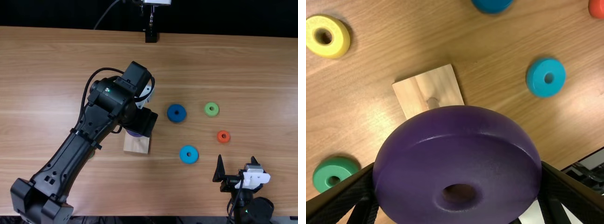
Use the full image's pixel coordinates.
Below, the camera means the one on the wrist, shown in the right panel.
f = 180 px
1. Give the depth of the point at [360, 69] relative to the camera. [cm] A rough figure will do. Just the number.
24
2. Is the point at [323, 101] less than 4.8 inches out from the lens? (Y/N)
N
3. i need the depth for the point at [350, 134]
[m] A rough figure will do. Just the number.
0.26
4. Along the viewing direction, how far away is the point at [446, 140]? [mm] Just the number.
63
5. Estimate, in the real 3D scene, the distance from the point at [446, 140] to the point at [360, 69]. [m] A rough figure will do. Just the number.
0.23
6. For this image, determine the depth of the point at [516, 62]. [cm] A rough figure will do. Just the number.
28
